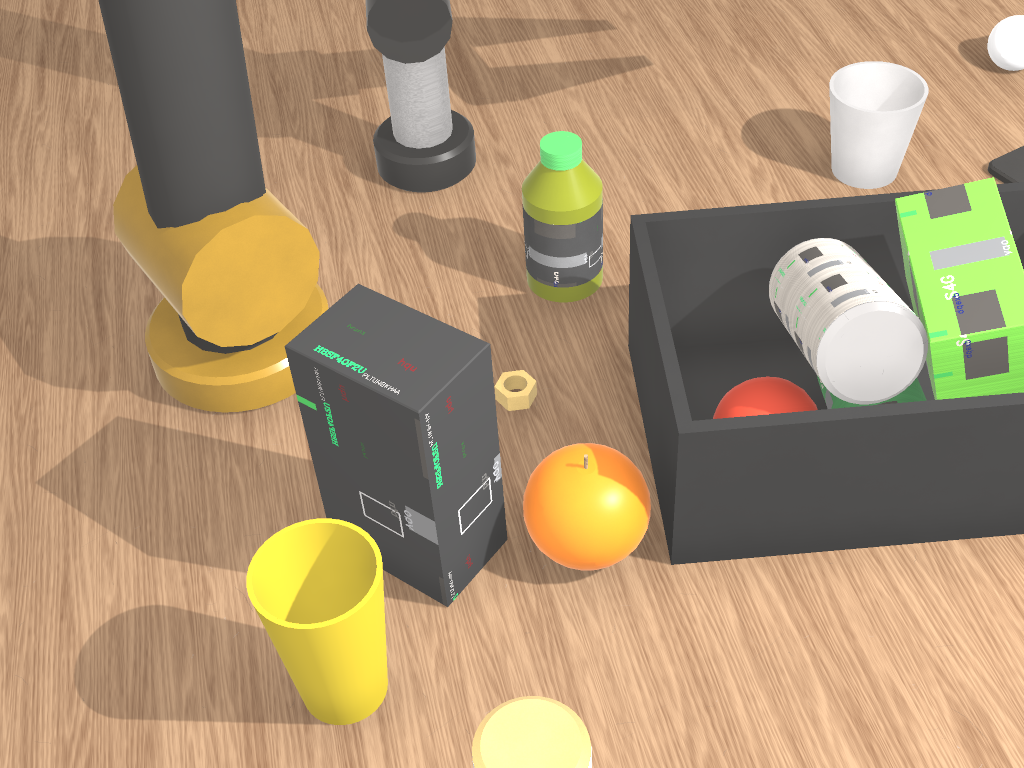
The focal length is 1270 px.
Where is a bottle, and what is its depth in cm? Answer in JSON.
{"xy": [563, 222], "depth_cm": 91.9}
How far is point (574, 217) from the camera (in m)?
0.917
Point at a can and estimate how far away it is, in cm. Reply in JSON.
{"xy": [847, 321], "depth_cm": 73.3}
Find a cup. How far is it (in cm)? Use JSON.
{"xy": [322, 590], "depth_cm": 72.1}
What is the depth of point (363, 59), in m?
1.241
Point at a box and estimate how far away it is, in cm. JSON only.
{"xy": [965, 288], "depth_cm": 74.5}
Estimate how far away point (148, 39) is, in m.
0.734
